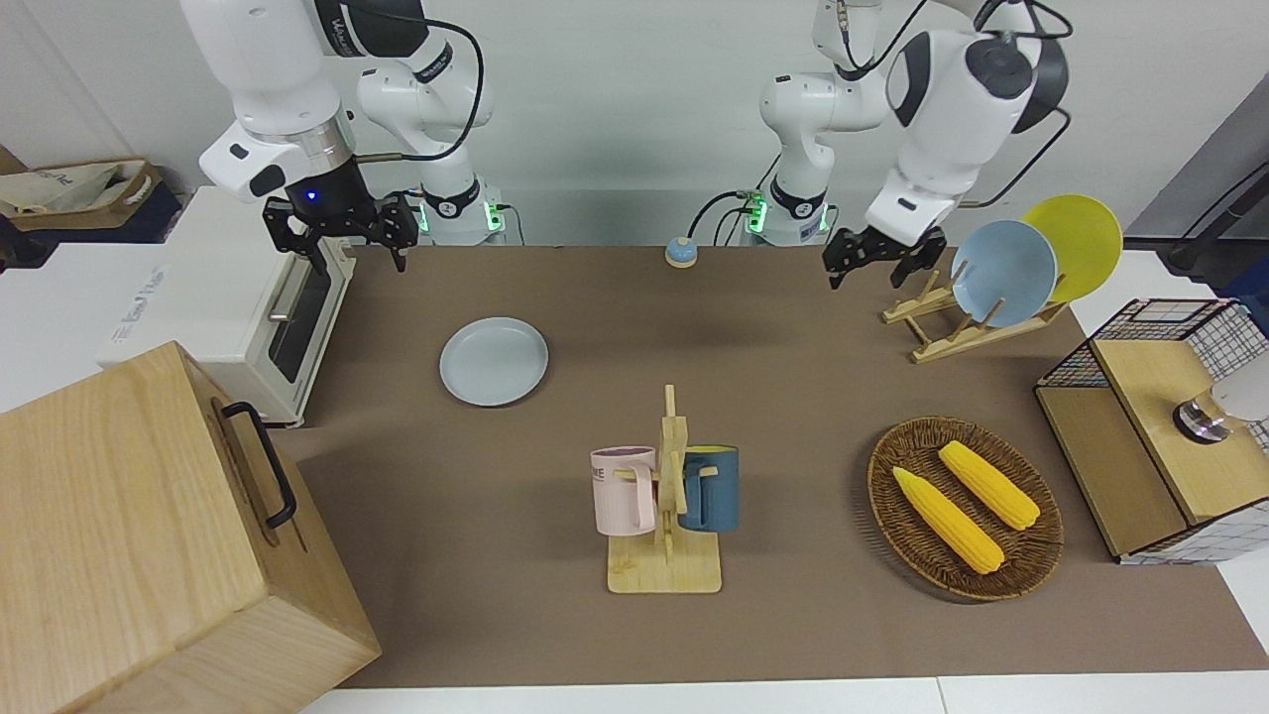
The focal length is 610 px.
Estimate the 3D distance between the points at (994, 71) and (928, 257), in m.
0.283
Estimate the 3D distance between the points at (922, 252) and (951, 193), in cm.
17.6
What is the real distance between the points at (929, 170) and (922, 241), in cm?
11.8
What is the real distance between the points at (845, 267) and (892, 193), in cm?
14.8
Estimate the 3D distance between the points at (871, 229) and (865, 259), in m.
0.045
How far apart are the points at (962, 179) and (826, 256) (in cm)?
19.8
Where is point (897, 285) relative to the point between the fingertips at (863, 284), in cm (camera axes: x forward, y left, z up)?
-0.9, -4.6, -0.3
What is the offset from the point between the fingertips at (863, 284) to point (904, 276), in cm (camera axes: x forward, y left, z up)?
-2.7, -4.8, 0.8
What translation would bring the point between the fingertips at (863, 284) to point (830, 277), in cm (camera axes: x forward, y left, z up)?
-2.3, 5.4, 0.7
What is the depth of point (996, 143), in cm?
61.6
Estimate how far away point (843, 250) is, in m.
0.783
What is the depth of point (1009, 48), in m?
0.581
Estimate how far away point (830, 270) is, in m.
0.815
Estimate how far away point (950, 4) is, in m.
0.773
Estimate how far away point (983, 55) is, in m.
0.576
